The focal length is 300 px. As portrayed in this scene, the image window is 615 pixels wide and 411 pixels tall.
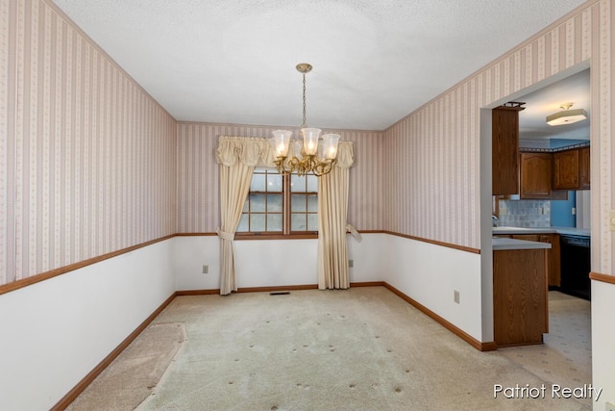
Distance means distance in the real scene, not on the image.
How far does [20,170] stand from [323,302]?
349 cm

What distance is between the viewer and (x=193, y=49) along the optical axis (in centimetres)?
247

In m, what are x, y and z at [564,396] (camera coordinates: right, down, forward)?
(1.84, 1.36, 2.14)

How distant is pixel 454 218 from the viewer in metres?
3.29

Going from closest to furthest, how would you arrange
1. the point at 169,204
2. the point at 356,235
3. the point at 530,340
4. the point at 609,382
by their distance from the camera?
1. the point at 609,382
2. the point at 530,340
3. the point at 169,204
4. the point at 356,235

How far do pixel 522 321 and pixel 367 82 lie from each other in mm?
2870

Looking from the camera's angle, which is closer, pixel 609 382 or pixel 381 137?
pixel 609 382

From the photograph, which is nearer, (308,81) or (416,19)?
(416,19)

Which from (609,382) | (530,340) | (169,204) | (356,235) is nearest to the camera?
(609,382)

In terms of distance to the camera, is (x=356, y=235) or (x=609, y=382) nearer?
(x=609, y=382)

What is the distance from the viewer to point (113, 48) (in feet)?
8.05

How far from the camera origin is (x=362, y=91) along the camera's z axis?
3.38 m

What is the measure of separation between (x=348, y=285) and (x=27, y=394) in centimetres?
391

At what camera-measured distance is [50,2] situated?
1875 mm

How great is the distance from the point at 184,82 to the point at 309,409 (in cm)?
316

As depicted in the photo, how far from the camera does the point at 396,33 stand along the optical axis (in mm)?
2223

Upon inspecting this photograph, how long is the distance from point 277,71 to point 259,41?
522mm

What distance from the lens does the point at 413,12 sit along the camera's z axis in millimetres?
1986

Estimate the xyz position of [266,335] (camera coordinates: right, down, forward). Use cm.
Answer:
(-43, 136, 313)

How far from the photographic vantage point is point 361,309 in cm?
392

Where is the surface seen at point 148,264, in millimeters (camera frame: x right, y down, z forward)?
(-1843, 679, 3463)

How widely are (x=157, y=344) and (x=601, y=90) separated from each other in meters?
4.05

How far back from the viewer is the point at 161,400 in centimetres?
208
